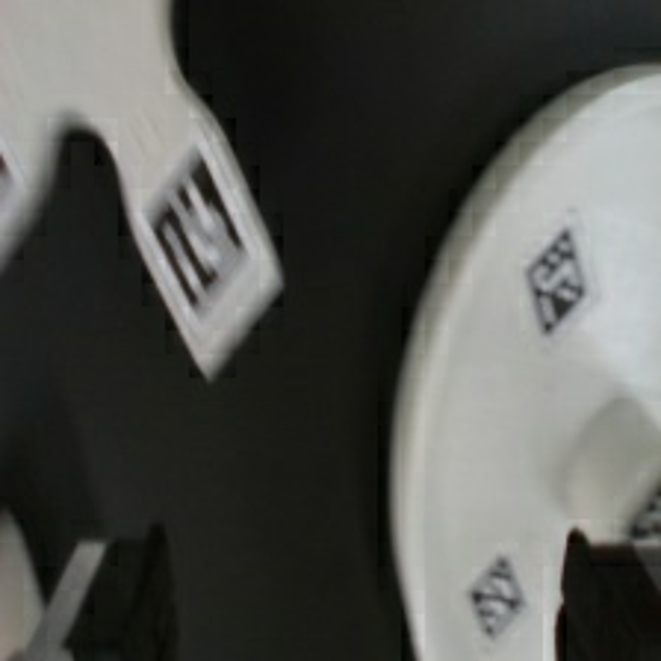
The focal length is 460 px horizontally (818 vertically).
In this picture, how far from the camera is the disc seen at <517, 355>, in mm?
197 millimeters
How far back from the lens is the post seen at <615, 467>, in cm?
19.1 centimeters
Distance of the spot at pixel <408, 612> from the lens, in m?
0.222 meters
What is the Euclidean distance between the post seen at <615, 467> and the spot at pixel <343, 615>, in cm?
12.2 centimeters
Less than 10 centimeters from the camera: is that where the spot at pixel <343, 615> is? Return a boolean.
false
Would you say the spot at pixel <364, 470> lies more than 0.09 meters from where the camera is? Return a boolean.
true
